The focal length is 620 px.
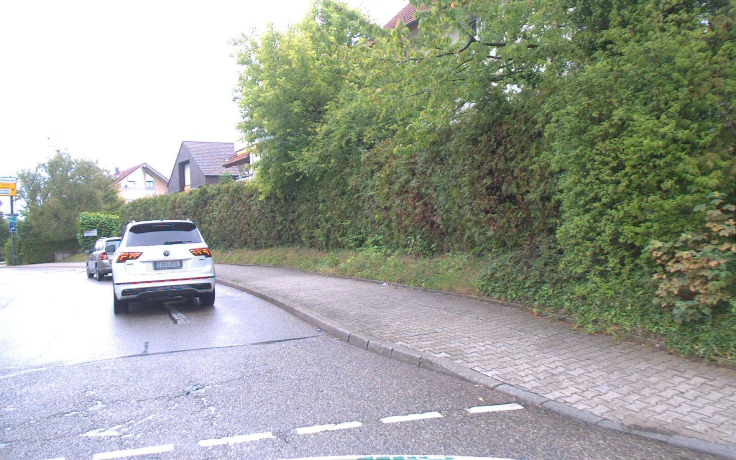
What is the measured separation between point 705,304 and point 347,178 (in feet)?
38.6

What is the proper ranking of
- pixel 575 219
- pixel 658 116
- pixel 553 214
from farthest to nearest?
pixel 553 214 > pixel 575 219 > pixel 658 116

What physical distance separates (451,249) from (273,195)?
11.2m

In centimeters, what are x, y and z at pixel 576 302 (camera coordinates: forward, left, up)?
(789, -258, -93)

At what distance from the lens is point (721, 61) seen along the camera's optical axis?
648 centimetres

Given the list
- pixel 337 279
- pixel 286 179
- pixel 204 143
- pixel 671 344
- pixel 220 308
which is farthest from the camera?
pixel 204 143

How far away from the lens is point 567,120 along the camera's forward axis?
24.4 ft

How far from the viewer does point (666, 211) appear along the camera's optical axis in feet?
21.9

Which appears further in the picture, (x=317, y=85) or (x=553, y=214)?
(x=317, y=85)

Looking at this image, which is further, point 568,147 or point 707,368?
point 568,147

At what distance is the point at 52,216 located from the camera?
166ft

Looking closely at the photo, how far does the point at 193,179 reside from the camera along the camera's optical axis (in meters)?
59.0

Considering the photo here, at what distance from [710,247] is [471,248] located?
529 centimetres

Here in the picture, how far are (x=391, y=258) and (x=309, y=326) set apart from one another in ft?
18.2

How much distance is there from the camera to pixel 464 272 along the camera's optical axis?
11.0 m

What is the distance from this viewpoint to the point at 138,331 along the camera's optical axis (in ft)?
31.4

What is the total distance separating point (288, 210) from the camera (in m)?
21.1

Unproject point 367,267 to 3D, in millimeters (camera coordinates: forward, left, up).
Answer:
(14760, 165, -944)

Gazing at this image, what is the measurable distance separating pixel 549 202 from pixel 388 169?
220 inches

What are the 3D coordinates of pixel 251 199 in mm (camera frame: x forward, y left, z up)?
(24060, 4756, 979)

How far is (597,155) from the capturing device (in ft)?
23.9

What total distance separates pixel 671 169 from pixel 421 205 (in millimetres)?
6296

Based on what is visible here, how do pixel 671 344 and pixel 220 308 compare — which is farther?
pixel 220 308
